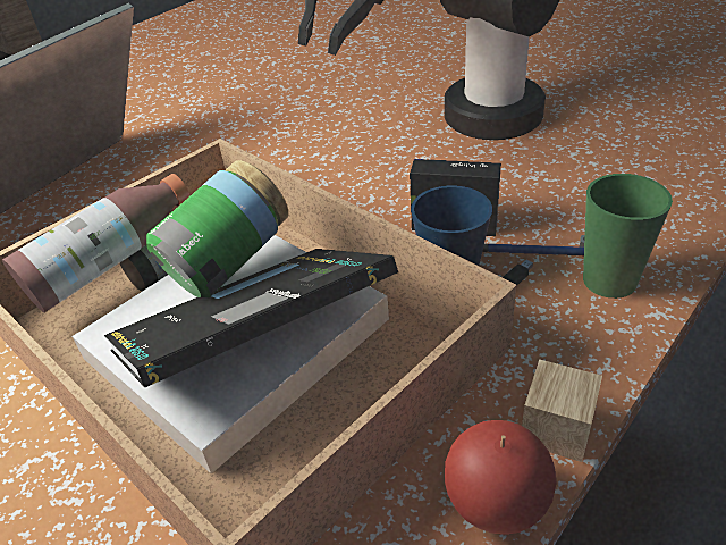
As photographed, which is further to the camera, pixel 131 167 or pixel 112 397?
pixel 131 167

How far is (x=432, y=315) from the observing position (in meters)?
0.624

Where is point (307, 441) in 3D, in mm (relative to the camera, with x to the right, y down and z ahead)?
(-44, 134, 528)

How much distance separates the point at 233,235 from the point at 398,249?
15.3 centimetres

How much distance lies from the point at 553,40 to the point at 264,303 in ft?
2.621

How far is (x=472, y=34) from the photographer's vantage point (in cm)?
81.6

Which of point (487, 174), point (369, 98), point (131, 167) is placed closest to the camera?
point (487, 174)

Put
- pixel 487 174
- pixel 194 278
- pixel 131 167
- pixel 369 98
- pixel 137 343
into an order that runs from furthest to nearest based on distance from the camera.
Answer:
1. pixel 369 98
2. pixel 131 167
3. pixel 487 174
4. pixel 194 278
5. pixel 137 343

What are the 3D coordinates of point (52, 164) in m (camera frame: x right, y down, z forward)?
(-0.391, -0.137, 0.840)

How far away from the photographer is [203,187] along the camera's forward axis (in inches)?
22.89

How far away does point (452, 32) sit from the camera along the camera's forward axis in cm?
114.1

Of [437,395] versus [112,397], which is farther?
[112,397]

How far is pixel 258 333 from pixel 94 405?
0.418 feet

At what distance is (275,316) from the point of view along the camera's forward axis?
0.492 meters

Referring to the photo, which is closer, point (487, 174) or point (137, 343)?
point (137, 343)

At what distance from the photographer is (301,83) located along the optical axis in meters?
1.033

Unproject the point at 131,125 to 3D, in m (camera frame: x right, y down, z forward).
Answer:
(-0.337, -0.214, 0.969)

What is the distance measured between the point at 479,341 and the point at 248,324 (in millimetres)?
184

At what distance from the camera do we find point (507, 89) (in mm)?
842

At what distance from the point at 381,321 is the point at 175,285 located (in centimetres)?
20.0

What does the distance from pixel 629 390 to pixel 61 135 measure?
0.698m

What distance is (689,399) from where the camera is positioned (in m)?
1.298

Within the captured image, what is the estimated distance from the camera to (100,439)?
0.515 m
